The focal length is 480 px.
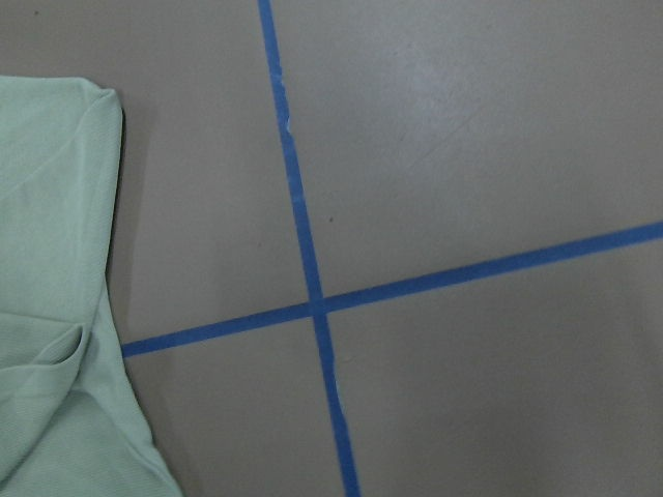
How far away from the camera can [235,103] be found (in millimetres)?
369

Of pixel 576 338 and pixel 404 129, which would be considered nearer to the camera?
pixel 576 338

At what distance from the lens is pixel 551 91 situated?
31.3cm

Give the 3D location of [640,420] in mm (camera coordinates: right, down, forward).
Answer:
(171, 96, 264)

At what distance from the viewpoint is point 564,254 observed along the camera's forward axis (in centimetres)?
29.1

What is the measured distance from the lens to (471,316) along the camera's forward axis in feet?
0.972

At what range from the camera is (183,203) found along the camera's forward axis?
1.186ft

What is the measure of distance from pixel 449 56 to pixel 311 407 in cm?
25.7

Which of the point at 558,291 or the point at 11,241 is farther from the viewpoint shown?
the point at 11,241

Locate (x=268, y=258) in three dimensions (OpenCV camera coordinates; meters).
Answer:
(-0.045, 0.008, 0.336)

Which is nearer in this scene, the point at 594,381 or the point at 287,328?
the point at 594,381

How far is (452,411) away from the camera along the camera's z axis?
28.8cm

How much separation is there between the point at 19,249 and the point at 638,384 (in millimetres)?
448

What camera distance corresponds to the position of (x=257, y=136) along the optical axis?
0.359m

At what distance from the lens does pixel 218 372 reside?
32.7 cm

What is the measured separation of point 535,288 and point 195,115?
0.909 ft

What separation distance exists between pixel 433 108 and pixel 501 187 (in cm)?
7.3

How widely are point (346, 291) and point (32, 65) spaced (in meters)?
0.356

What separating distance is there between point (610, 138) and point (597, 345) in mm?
129

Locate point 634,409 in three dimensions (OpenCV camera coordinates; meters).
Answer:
(0.168, 0.091, 0.266)

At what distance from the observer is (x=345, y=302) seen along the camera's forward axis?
1.039ft

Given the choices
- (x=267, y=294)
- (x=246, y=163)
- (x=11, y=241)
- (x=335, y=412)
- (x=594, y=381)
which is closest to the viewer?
(x=594, y=381)

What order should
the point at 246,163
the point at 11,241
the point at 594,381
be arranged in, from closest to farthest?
the point at 594,381, the point at 246,163, the point at 11,241
